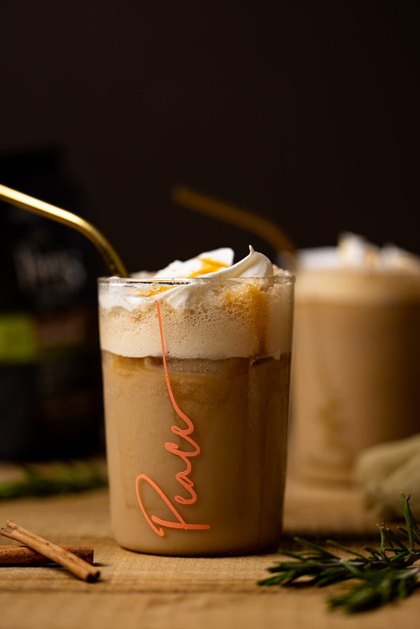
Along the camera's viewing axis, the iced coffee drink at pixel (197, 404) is 45.5 cm out.
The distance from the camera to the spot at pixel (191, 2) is 78.2 cm.
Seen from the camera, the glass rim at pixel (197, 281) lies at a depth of 44.8 cm.
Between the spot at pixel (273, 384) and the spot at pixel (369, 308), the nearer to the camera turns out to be the spot at pixel (273, 384).
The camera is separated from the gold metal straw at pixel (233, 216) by 65.1 cm.
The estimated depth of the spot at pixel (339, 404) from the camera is 63.0 cm.
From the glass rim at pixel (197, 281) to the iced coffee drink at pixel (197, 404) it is 4.8 cm.
